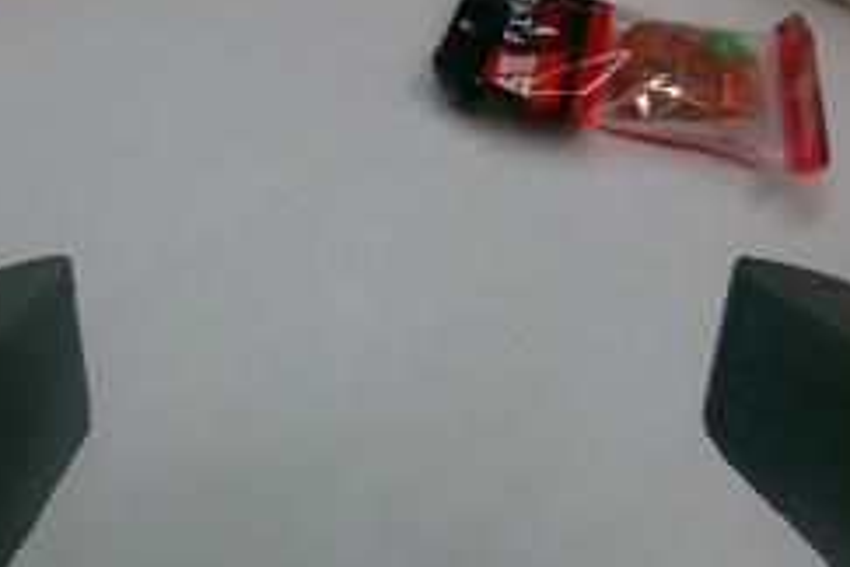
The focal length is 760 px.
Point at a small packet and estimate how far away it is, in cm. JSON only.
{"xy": [687, 85], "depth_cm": 29.8}
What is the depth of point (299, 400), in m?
0.220
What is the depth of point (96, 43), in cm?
32.9
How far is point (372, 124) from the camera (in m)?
0.303
